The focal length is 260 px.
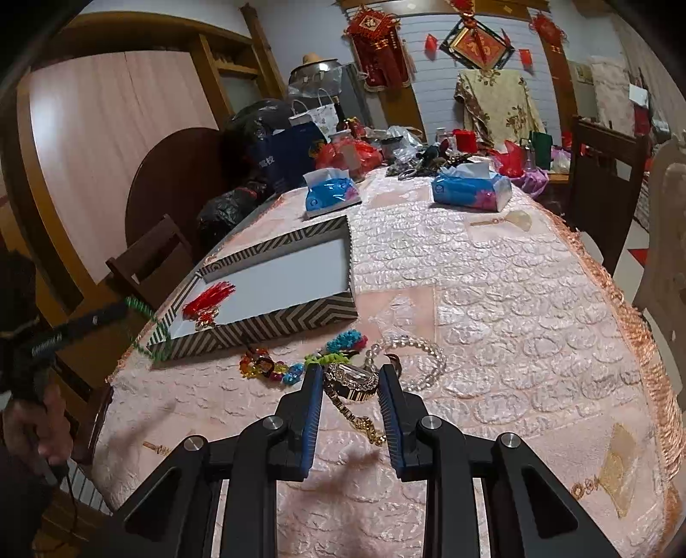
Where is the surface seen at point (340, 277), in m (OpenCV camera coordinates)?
(-0.007, -0.037, 0.357)

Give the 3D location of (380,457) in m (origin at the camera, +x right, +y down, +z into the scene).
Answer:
(0.025, 0.108, 0.164)

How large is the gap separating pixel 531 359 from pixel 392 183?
2.001ft

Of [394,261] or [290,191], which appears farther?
[290,191]

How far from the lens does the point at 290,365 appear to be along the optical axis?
260 millimetres

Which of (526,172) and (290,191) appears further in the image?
(526,172)

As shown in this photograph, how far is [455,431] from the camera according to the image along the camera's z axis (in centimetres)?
7.0

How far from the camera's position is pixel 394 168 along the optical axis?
72.6 cm

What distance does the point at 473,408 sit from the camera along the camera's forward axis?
16.9 cm

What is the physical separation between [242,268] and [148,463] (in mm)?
387

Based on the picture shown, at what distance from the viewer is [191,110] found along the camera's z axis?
118.4cm

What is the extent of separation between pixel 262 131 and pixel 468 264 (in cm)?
135.8

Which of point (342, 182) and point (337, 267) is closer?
point (337, 267)

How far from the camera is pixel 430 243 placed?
1.183 feet

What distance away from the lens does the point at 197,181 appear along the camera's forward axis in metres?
1.195

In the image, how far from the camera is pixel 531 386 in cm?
16.1

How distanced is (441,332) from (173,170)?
1474 millimetres

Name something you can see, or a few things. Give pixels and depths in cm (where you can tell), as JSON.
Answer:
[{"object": "small fan", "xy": [512, 217], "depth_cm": 34.4}, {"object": "clear bead bracelet", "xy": [418, 356]}, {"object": "gold watch", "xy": [354, 382]}]
